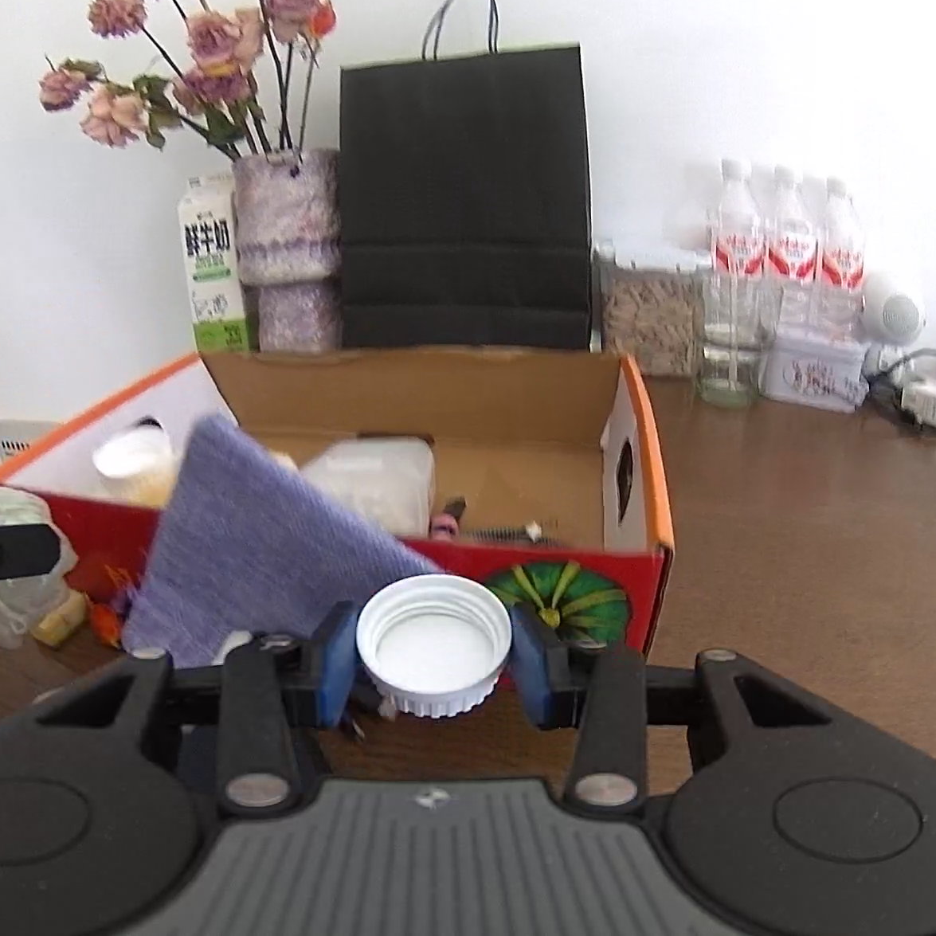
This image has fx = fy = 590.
| deeper object, the plastic tub vs the white jar lid | The plastic tub. |
| 3D dist the plastic tub at pixel (375, 473) to the white jar lid at pixel (433, 640) | 5.9 inches. |
| the white jar lid - width | 1.3 inches. |
